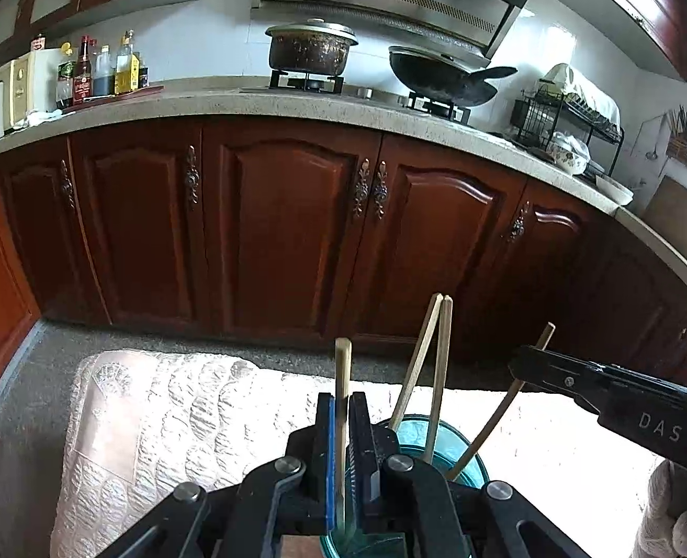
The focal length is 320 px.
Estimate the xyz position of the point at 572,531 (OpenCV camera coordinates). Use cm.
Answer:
(29.1, 29.6, 22.4)

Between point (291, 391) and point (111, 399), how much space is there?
0.639 ft

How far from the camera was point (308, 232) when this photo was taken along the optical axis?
801mm

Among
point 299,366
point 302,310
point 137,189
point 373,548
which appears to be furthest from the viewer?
point 299,366

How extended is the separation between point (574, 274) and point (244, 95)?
111.1 cm

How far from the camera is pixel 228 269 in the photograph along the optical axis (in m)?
0.847

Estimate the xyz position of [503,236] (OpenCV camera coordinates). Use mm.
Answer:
(449, -130, 825)

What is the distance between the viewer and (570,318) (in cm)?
93.4

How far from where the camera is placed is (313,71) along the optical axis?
2.424 feet

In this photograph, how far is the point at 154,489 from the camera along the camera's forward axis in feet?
0.692

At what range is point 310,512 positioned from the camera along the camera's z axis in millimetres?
59

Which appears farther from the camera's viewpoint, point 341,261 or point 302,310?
point 302,310

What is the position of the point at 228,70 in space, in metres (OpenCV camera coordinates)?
(-0.423, -0.813, 0.983)

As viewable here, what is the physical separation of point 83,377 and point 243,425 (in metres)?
0.216

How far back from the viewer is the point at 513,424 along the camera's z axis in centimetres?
31.2

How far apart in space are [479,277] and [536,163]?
1.251ft

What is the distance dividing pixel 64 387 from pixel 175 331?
47.1 cm

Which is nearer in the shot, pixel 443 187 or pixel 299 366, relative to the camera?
pixel 443 187

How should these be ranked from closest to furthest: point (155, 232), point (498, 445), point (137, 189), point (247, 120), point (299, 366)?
point (498, 445) < point (247, 120) < point (137, 189) < point (155, 232) < point (299, 366)

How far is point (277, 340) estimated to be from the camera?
3.351 feet

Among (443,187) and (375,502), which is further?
(443,187)

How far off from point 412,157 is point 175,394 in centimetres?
66.8

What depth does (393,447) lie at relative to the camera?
0.281 ft
